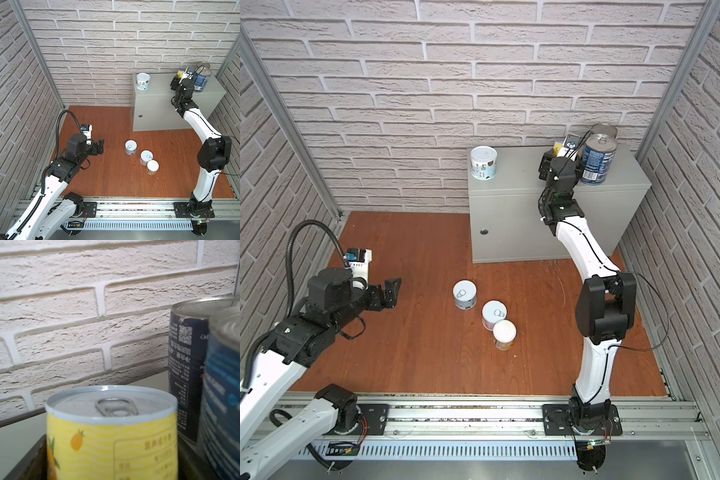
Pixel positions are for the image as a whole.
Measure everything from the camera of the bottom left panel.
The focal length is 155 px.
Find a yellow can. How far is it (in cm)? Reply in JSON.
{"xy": [113, 449], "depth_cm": 5.8}
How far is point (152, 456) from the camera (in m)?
0.060
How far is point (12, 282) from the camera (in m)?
0.202
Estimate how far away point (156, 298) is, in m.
0.267
